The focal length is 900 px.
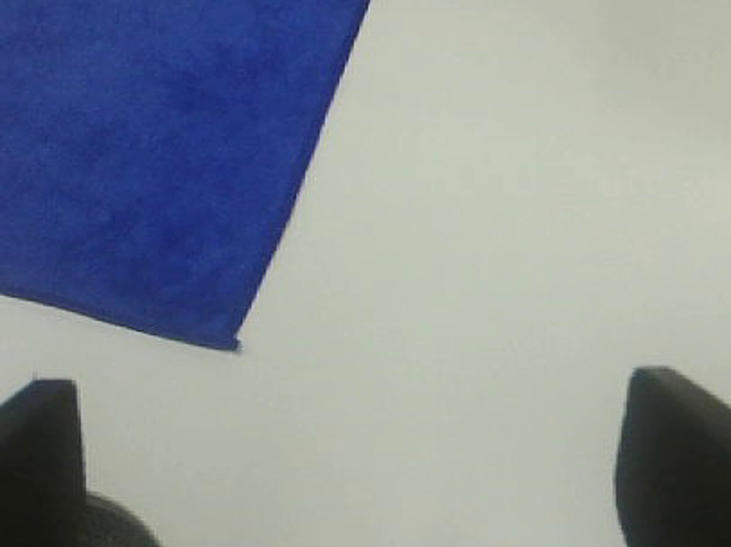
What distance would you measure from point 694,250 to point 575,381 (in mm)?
89

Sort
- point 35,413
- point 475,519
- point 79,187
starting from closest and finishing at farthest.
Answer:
point 35,413
point 475,519
point 79,187

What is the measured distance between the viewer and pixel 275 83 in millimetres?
457

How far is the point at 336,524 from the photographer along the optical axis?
34.3 centimetres

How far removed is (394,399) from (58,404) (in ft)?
0.873

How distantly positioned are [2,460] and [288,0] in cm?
43.1

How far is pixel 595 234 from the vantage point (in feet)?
1.355

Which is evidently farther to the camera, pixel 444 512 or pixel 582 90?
pixel 582 90

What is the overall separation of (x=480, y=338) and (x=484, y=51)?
17.1 cm

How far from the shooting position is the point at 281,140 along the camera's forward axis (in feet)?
1.436

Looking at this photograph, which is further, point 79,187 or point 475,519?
point 79,187

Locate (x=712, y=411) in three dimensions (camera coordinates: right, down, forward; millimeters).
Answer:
(40, 16, 106)

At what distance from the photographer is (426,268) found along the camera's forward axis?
402mm

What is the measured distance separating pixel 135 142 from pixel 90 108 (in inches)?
1.32

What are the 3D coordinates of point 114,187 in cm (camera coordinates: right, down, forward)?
(-11.9, -4.1, 42.1)

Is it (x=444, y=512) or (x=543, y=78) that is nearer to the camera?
(x=444, y=512)

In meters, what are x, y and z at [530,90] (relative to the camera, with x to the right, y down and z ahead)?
(0.085, -0.094, 0.458)

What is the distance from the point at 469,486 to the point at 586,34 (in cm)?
25.9

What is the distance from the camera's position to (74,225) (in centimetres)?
40.9

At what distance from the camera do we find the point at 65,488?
0.373 ft

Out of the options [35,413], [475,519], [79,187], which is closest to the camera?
[35,413]

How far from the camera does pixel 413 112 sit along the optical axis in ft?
1.476

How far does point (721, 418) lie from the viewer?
0.104m
